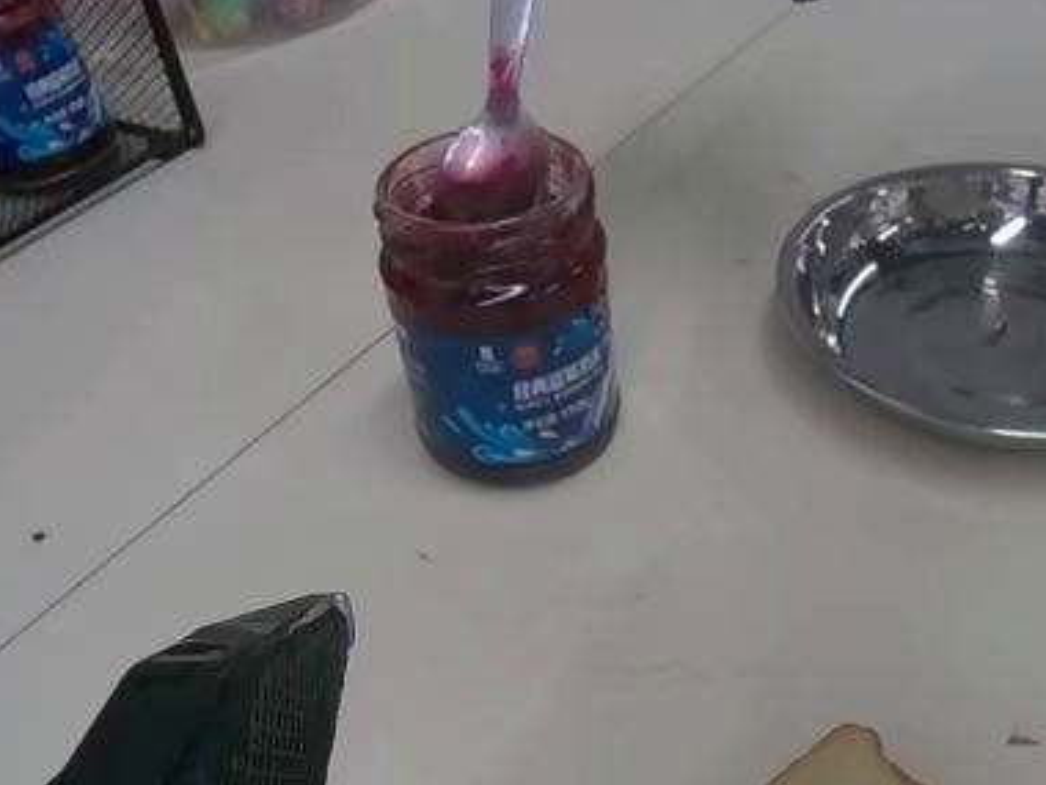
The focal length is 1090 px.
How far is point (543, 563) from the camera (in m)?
0.274
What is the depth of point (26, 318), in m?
0.367
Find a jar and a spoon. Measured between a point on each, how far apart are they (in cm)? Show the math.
Jar: at (499, 301), depth ≈ 25.3 cm
Spoon: at (499, 158), depth ≈ 26.3 cm
Difference in the image plane ≈ 3.7 cm
Depth difference = 26.3 − 25.3 = 1.0 cm
Distance = √(difference in the image plane² + depth difference²) = √(3.7² + 1.0²) = 3.8 cm
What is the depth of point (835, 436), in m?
0.303
